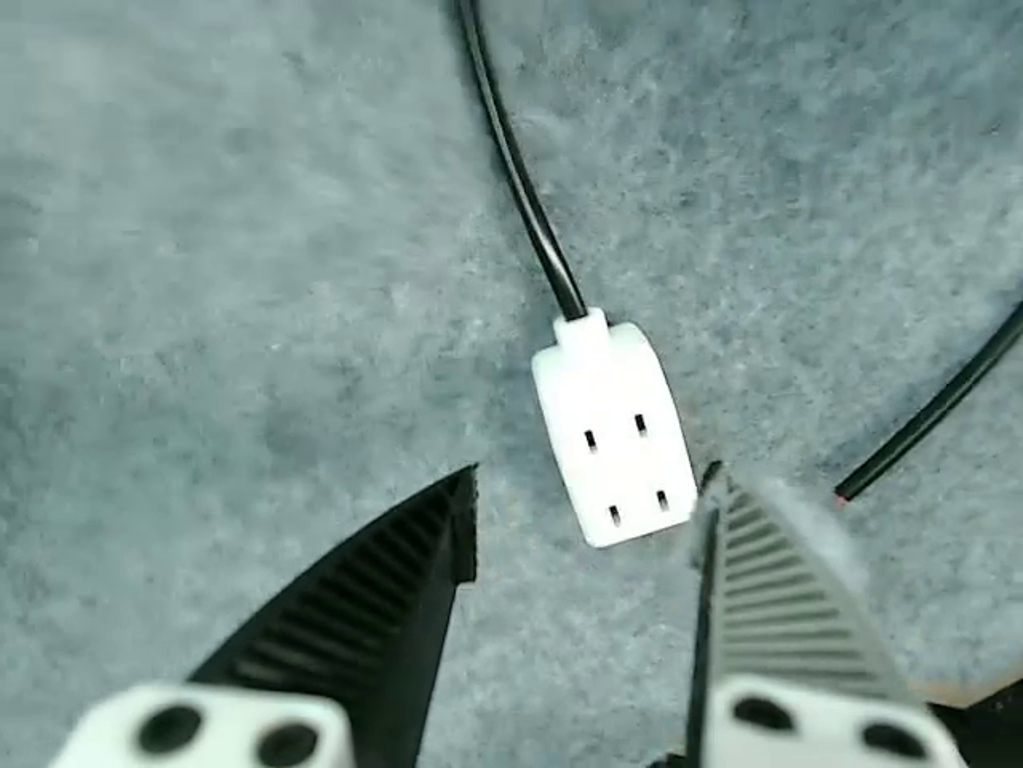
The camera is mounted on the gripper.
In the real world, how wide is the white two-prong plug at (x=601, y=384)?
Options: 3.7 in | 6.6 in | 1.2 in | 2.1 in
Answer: 1.2 in
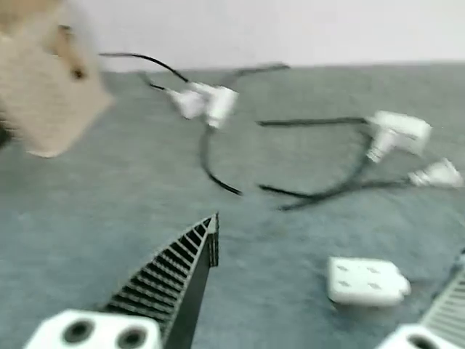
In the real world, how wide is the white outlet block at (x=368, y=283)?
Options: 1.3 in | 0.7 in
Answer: 1.3 in
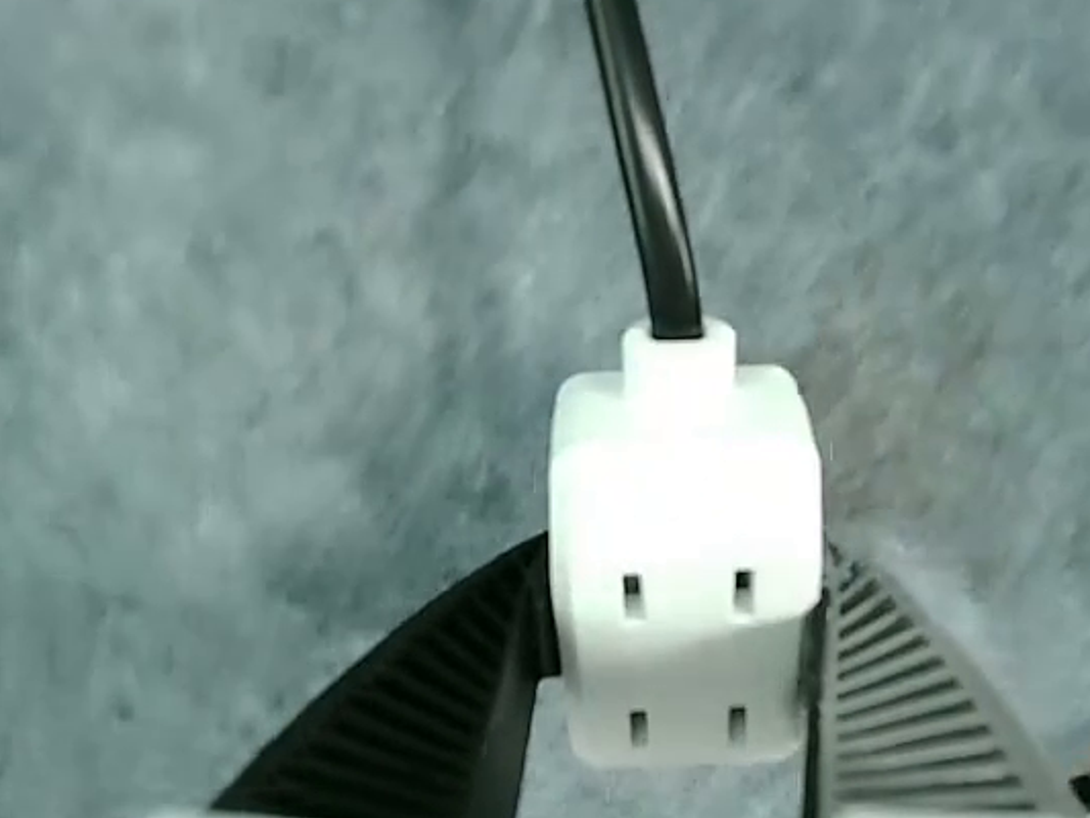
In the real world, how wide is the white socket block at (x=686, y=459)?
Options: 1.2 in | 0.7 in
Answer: 1.2 in
